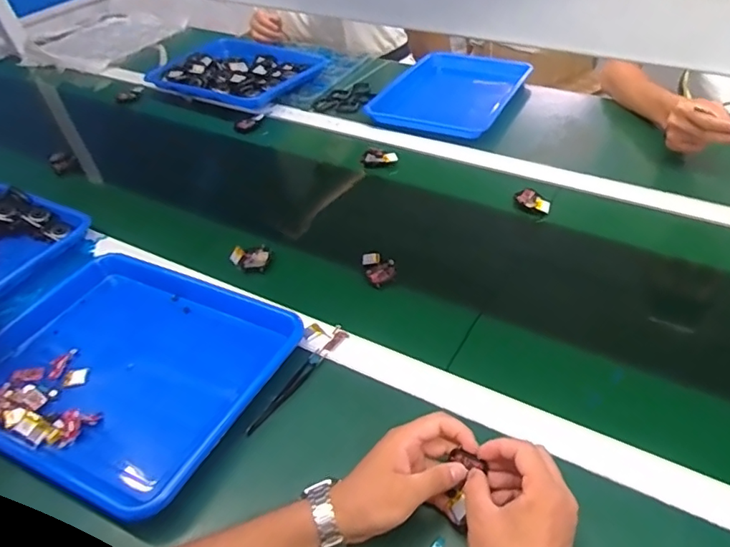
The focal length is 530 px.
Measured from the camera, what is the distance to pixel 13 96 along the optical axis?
141.8cm

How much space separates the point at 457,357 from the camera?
0.592m

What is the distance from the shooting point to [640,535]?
1.378 ft

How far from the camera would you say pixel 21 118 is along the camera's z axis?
1.476 meters

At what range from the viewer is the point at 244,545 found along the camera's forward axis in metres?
0.423

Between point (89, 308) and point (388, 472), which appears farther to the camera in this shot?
point (89, 308)

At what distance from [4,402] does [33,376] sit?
0.130 ft

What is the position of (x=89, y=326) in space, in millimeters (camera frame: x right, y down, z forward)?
(-325, 64, 707)

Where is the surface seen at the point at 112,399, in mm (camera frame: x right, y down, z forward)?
(-260, 133, 613)

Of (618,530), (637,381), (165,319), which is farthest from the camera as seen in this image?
(165,319)

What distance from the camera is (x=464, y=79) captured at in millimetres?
1111

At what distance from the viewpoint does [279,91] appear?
1071mm

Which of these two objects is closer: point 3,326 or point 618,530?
point 618,530

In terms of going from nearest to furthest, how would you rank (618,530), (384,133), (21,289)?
(618,530), (21,289), (384,133)

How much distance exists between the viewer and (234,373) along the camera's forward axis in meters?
0.599

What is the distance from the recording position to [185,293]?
69.7 centimetres

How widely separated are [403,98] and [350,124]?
124mm

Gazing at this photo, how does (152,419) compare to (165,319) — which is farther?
(165,319)

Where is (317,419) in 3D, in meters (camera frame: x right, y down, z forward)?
(-0.045, 0.150, 0.563)

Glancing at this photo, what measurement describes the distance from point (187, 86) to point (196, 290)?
605 millimetres

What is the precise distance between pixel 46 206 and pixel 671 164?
3.183ft

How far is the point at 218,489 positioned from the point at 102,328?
0.285 m

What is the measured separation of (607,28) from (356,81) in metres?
0.933
